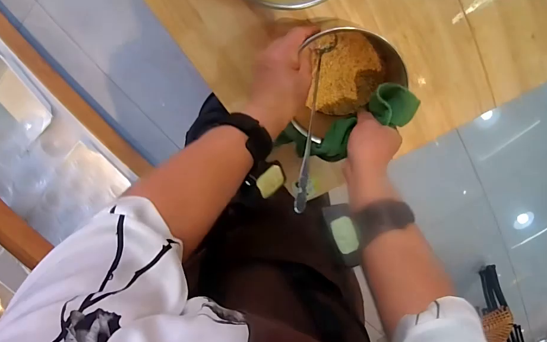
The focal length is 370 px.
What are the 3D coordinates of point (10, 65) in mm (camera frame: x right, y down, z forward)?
(-763, -310, 827)

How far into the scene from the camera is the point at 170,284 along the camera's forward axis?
0.801ft

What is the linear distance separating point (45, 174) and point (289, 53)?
2.829 ft

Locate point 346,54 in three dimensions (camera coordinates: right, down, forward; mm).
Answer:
(105, -167, 498)

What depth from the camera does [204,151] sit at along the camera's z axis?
329 millimetres

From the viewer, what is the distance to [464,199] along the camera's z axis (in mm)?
1369

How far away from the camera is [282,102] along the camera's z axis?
0.393 meters

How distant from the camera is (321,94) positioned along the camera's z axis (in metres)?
0.520

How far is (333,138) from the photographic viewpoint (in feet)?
1.496

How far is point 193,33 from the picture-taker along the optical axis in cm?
48.7

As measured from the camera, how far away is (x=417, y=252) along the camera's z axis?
1.112 feet

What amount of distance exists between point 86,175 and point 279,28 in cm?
77.8

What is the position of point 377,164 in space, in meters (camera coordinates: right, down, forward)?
(0.121, -0.008, 0.413)

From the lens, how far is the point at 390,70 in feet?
1.594
